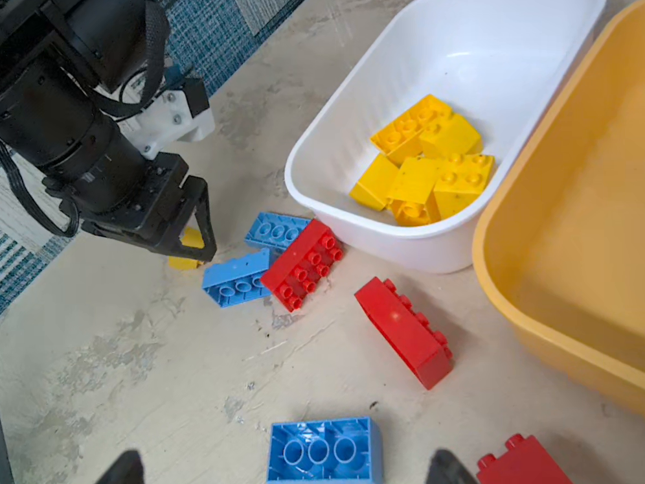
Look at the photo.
The surface at x=183, y=225 lies at roughly 13.3 inches from the camera.
Between the surface at x=608, y=215 and the surface at x=81, y=477, the more distant from the lens is the surface at x=81, y=477.
Between the surface at x=511, y=457 and the blue lego at x=324, y=455, the lens is nearest to the surface at x=511, y=457.
